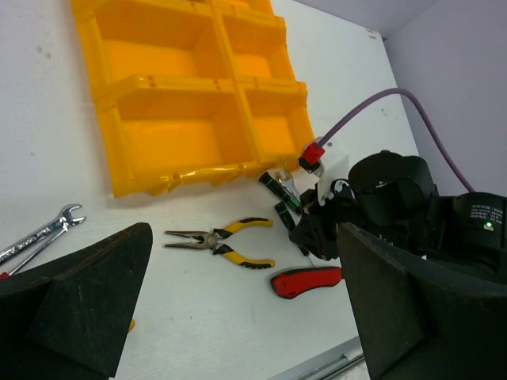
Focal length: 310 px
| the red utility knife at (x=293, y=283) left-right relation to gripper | right |
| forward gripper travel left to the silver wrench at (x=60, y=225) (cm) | 10.3 |
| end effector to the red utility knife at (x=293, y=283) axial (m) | 0.104 |
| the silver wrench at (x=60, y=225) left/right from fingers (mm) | left by 207 |
